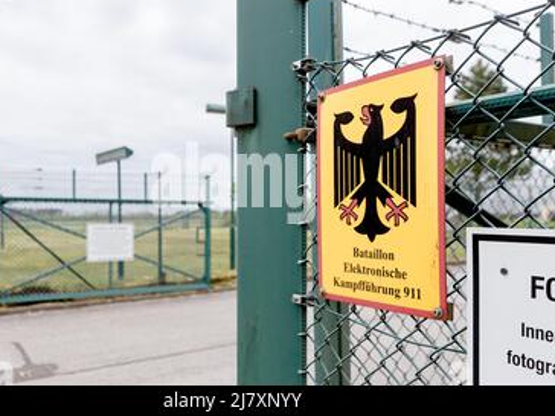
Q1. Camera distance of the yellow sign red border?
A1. 1.18 metres

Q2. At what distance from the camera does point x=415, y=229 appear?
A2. 1.20 metres

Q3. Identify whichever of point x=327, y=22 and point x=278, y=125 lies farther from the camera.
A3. point x=327, y=22

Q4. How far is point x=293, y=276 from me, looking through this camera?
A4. 1.35 metres

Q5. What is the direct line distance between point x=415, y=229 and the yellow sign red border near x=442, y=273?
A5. 0.09 metres

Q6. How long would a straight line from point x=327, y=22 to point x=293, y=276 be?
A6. 0.66 metres

